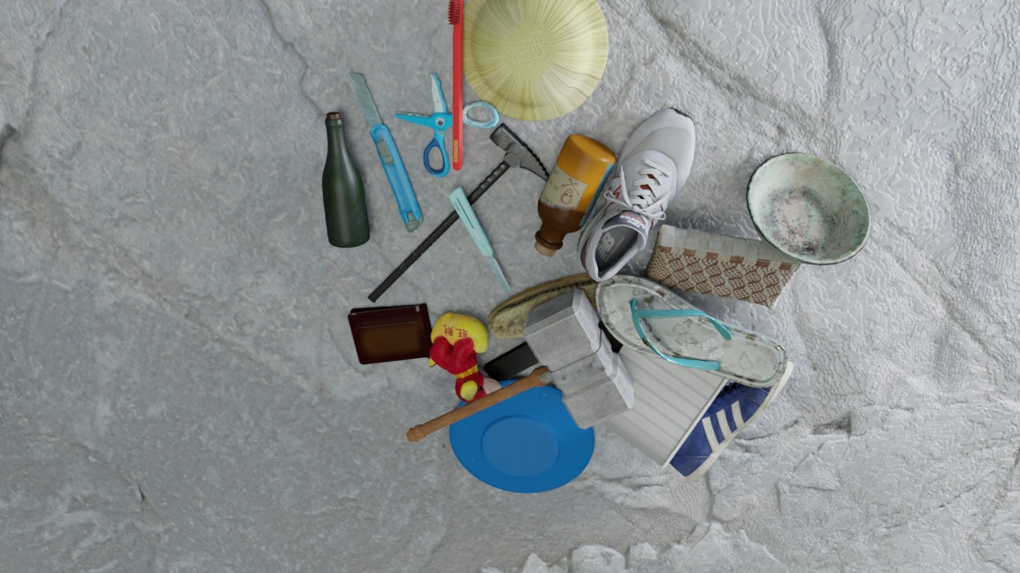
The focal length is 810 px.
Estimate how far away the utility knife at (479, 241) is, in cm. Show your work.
Edge pixels: (453, 189), (504, 289)
Physical size across the line of sight: about 15.1 cm
Apparent size = sqrt((504 - 453)^2 + (289 - 189)^2) = 112 px
Distance = focal length * physical size / apparent size = 810 * 15.1 / 112 = 109.2 cm
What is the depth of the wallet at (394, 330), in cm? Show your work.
Edge pixels: (351, 331), (431, 331)
Physical size across the line of sight: about 11.7 cm
Apparent size = 431 - 351 = 80 px
Distance = focal length * physical size / apparent size = 810 * 11.7 / 80 = 118.5 cm
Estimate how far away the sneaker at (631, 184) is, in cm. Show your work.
Edge pixels: (678, 110), (594, 280)
Physical size across the line of sight: about 23.5 cm
Apparent size = sqrt((678 - 594)^2 + (280 - 110)^2) = 190 px
Distance = focal length * physical size / apparent size = 810 * 23.5 / 190 = 100.2 cm
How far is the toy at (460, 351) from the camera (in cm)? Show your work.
Edge pixels: (464, 314), (464, 401)
Physical size across the line of sight: about 12.5 cm
Apparent size = 401 - 314 = 87 px
Distance = focal length * physical size / apparent size = 810 * 12.5 / 87 = 116.4 cm
